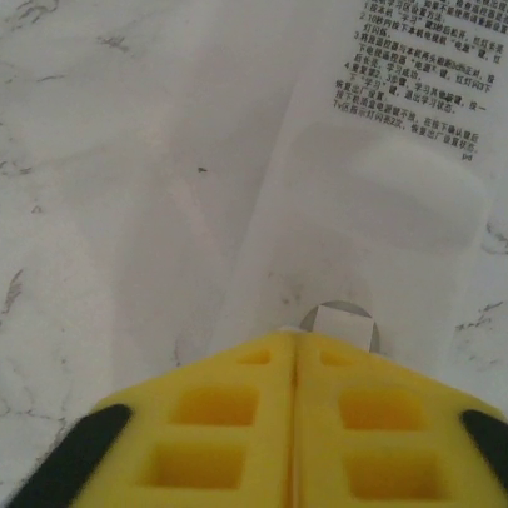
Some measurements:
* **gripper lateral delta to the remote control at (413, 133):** 0.02 meters to the right
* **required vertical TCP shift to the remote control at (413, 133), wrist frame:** 0.04 meters up
